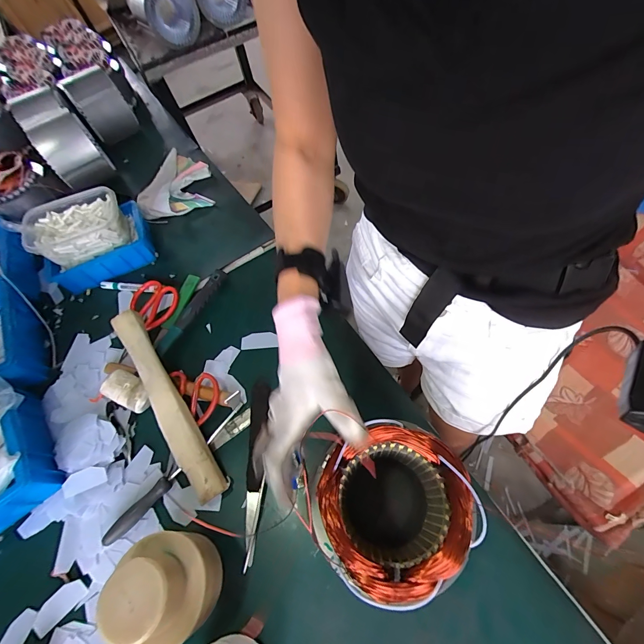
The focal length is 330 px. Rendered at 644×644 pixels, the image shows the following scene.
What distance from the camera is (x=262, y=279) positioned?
2.168ft

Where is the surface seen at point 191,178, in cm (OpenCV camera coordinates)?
(-31.5, -34.8, 82.1)

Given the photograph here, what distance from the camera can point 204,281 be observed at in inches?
25.79

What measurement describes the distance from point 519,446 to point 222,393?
1.979 ft

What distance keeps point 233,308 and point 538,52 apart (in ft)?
1.837

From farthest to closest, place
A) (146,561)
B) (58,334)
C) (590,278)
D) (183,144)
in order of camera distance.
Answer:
(183,144) > (58,334) > (146,561) > (590,278)

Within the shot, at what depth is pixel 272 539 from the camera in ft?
1.434

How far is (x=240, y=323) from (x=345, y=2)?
1.642ft

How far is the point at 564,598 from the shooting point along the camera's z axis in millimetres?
368

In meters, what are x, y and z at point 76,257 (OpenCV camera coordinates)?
(-0.473, -0.125, 0.660)

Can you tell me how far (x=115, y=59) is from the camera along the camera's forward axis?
102.3cm

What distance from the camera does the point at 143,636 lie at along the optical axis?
31.1cm

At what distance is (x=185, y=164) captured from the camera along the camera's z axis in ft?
2.893

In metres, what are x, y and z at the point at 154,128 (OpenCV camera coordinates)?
(-0.476, -0.553, 0.977)

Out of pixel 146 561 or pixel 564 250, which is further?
pixel 146 561

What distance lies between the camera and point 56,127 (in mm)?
831

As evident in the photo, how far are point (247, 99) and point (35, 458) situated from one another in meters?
2.198

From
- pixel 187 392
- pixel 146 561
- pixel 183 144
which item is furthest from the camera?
pixel 183 144

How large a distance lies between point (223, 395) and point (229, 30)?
1.127m

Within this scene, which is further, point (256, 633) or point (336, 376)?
point (256, 633)

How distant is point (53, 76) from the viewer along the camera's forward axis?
987 millimetres

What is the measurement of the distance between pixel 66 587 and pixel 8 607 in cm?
7.5

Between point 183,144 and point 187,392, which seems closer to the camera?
point 187,392
